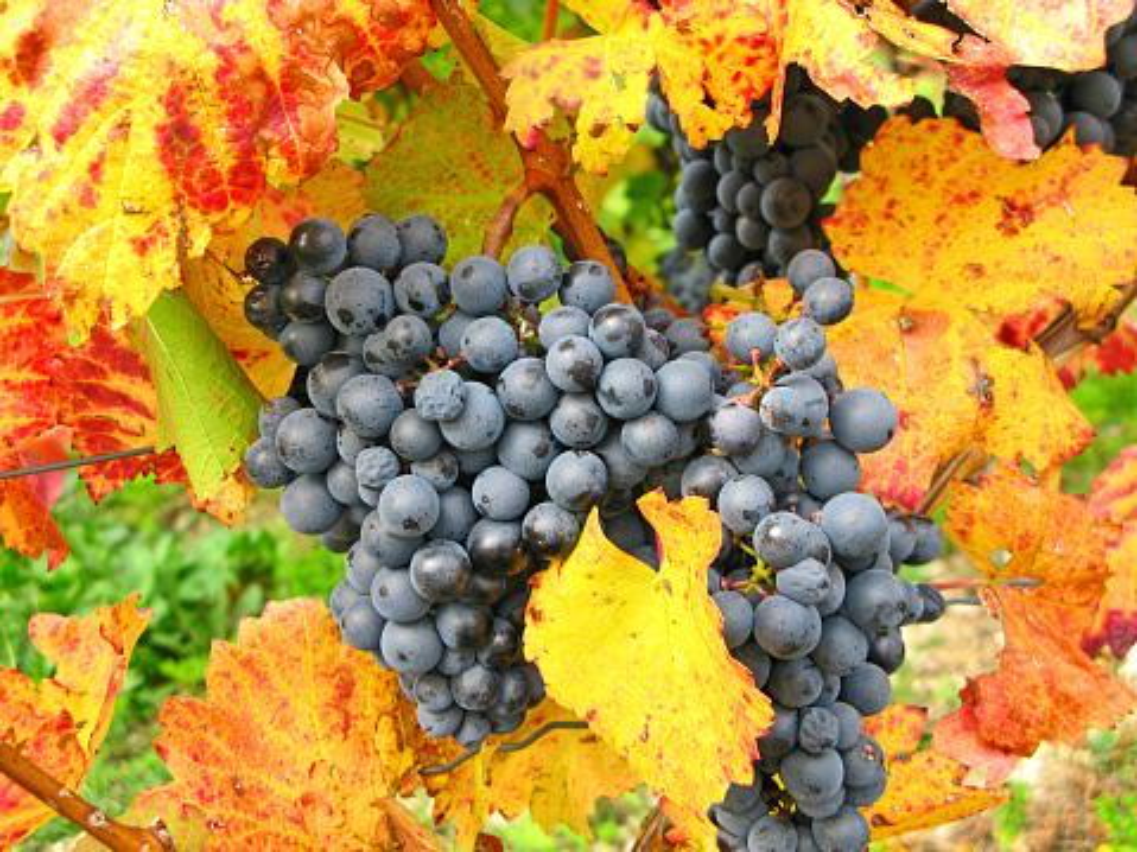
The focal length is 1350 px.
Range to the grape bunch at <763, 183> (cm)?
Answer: 40.7
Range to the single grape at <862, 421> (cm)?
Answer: 28.2
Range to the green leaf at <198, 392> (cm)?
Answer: 30.5
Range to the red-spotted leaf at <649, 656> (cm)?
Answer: 27.3
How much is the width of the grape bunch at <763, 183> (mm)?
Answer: 75
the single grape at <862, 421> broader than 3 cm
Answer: no
